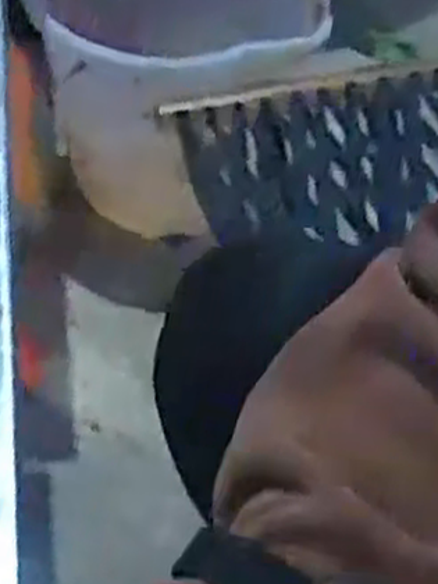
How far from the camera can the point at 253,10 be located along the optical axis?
45.58 inches

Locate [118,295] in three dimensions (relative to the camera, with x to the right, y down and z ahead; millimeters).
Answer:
(-100, 4, 1055)

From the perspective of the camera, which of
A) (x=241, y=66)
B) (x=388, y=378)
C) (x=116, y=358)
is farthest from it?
(x=116, y=358)

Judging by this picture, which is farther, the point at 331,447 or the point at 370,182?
the point at 370,182

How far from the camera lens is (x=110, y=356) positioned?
101.1cm

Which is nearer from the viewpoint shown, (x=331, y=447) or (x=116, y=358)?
(x=331, y=447)

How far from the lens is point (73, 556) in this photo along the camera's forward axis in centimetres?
86.2

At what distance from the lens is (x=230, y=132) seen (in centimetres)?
85.2

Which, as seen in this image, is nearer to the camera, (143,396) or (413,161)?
(413,161)

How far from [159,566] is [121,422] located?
0.149 metres

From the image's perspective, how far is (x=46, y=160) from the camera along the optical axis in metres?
0.993

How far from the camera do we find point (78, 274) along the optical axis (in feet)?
3.391

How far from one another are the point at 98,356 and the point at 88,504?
0.160m

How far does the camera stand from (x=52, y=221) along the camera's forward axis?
1.017 meters

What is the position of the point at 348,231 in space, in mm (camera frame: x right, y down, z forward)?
(100, -45, 831)

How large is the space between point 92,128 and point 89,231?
0.356 ft

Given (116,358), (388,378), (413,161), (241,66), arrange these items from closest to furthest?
(388,378) → (413,161) → (241,66) → (116,358)

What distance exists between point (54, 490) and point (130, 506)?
69 mm

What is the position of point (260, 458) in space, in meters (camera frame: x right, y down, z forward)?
(0.014, 0.057, 0.357)

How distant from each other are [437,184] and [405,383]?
1.638 feet

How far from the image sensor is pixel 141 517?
91.1 cm

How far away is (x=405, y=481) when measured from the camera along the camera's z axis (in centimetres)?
35.6

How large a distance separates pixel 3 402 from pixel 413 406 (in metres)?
0.206
